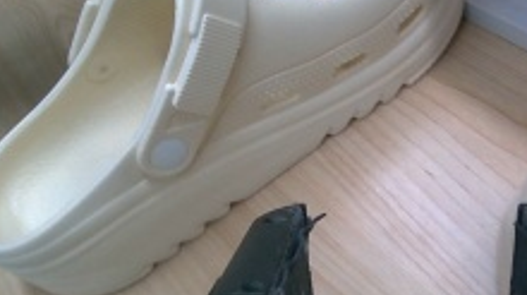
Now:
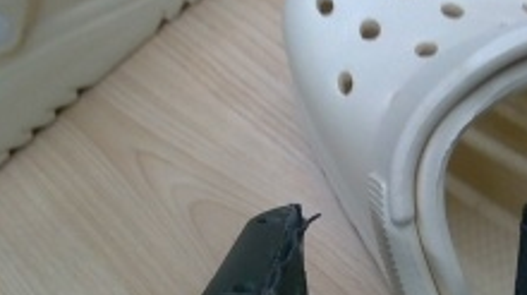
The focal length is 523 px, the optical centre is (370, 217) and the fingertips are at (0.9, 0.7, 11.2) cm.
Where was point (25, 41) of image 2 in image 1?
[194, 162]
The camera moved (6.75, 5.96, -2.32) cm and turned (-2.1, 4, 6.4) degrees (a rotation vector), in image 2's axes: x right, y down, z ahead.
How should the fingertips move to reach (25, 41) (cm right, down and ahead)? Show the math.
Same point in image 1: (194, 162)
Lens distortion: small
With the camera's turn undone = (194, 162) rotated by (2.1, -4, -6.4) degrees = (145, 164)
Shift in y = 164 - 41 = 123 px
Pixels from centre = 164 - 217 = -53 px
Depth = (focal length × move down - pixels from centre × move ahead) / shift = (523 × 5.96 - (-53) × (-2.32)) / 123 = (3117.08 - 122.96) / 123 = 2994.12 / 123 = 24.3 cm
Right of the camera ≈ -16.2 cm
Down from the camera ≈ -8.3 cm
Offset = (right, down, depth) - fingertips = (-16.2, -8.3, 24.3) - (0.9, 0.7, 11.2) = (-17.1, -9.0, 13.1) cm
Between the fingers? no
